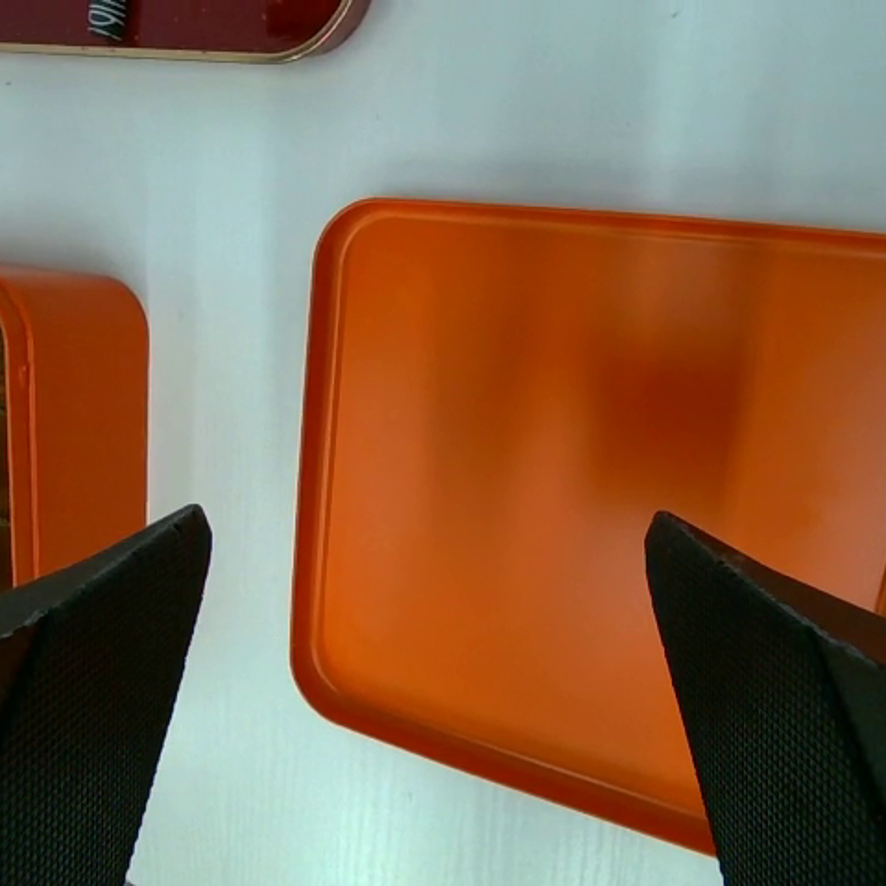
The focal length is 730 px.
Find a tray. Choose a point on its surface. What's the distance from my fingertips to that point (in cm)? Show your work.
Where the fingertips would meet: at (425, 529), depth ≈ 14.9 cm
Tray: at (536, 379), depth ≈ 22.4 cm
Ahead = object depth − fingertip depth = 22.4 − 14.9 = 7.5 cm
Right of the fingertips ≈ 3.3 cm
Down from the fingertips ≈ -3.7 cm
Total distance = √(ahead² + right² + down²) = √(7.5² + 3.3² + (-3.7)²) = 9.0 cm
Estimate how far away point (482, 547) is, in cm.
24.0
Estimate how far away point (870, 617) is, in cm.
9.4
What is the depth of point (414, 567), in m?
0.252
